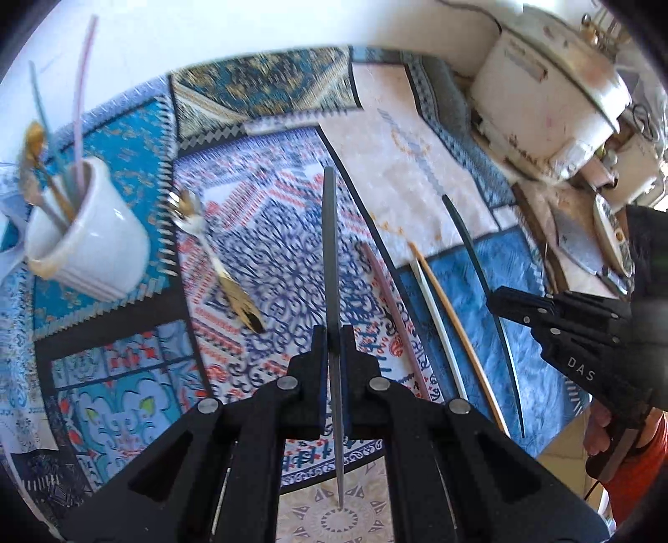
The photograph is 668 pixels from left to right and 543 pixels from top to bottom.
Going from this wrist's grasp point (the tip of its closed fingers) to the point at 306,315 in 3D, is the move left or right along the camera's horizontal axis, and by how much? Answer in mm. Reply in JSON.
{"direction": "left", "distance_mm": 21}

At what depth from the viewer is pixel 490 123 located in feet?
0.973

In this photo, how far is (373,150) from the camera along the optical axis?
26.8 centimetres

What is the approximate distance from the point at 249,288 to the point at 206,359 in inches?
2.53

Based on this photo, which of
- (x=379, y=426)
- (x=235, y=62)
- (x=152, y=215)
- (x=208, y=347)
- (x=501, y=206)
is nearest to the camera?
(x=379, y=426)

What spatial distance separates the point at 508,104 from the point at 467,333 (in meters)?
0.335

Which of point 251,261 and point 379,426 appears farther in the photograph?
point 251,261

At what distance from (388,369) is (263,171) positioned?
211mm

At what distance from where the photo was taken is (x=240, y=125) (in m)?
0.253

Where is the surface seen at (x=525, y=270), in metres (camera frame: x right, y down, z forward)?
(0.227, 0.001, 0.245)

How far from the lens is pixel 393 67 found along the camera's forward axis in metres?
0.291

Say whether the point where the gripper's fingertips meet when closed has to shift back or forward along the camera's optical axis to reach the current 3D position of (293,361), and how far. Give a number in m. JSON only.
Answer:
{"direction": "back", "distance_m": 0.037}

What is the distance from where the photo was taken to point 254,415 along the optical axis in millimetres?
62

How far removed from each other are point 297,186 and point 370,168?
82mm

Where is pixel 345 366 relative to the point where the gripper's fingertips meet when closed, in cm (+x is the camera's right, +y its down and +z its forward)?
(0.4, 0.1, -4.2)

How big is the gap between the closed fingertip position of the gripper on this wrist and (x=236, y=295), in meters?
0.094

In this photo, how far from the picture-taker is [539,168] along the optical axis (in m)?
0.282

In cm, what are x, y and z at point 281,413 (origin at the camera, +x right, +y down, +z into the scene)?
(-1.6, 4.4, 6.9)

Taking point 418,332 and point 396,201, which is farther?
point 396,201

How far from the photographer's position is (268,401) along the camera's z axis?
69 mm

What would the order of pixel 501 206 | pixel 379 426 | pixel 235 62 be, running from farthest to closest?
pixel 501 206 > pixel 235 62 > pixel 379 426

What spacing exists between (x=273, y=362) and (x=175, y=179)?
20.1 centimetres

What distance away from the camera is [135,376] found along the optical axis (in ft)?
0.477

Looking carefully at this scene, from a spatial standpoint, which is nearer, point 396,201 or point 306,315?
point 306,315

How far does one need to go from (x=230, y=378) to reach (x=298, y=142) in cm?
23.8

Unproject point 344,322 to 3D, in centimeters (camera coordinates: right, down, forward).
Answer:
(0.8, 4.0, 19.4)

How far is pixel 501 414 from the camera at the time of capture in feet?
0.591
